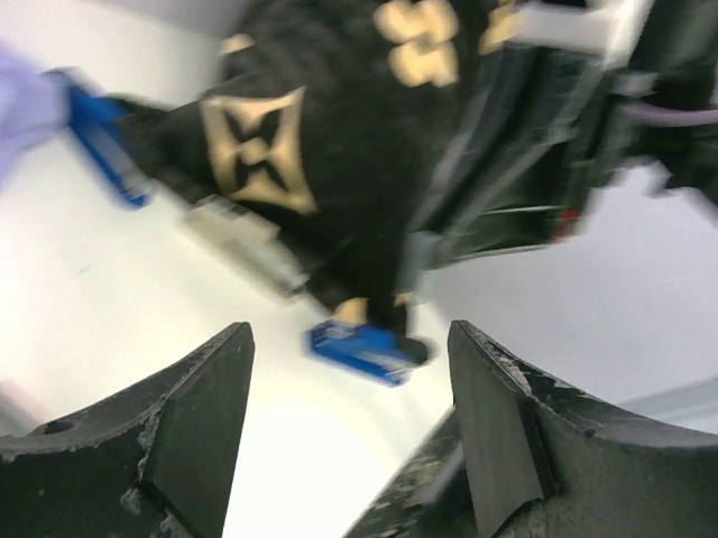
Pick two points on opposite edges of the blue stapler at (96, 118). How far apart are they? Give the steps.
Physical size ≈ 14.0 cm
Edge pixels: (62, 69), (149, 192)
Size in pixels = √((149 − 62)² + (192 − 69)²) = 151 px
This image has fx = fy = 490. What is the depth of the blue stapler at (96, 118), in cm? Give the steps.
Depth = focal length × physical size ÷ size in pixels = 490 × 14.0 ÷ 151 = 45.4 cm
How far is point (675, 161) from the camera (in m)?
0.301
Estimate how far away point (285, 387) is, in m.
0.482
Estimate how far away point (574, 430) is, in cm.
6.9
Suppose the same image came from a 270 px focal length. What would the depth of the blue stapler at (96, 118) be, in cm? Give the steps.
Depth = focal length × physical size ÷ size in pixels = 270 × 14.0 ÷ 151 = 25.0 cm
